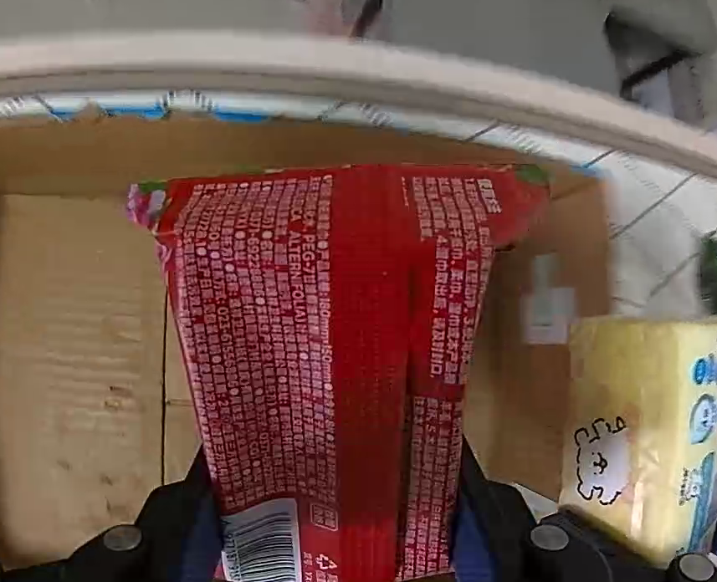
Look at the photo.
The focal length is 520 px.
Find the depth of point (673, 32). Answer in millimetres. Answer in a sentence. Measured from the camera, point (673, 32) is 779 millimetres away.
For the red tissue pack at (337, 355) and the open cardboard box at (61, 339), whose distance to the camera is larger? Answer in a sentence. In terms of distance to the camera, between the red tissue pack at (337, 355) and the open cardboard box at (61, 339) the larger belongs to the open cardboard box.
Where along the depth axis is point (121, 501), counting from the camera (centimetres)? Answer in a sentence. Looking through the camera, point (121, 501) is about 24.7 centimetres away.
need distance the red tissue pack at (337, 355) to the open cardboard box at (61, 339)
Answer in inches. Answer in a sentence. The straight-line distance between the red tissue pack at (337, 355) and the open cardboard box at (61, 339) is 8.5 inches.
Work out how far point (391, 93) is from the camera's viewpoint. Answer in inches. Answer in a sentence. The distance from the camera to point (391, 93) is 12.0 inches.
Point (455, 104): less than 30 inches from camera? Yes.
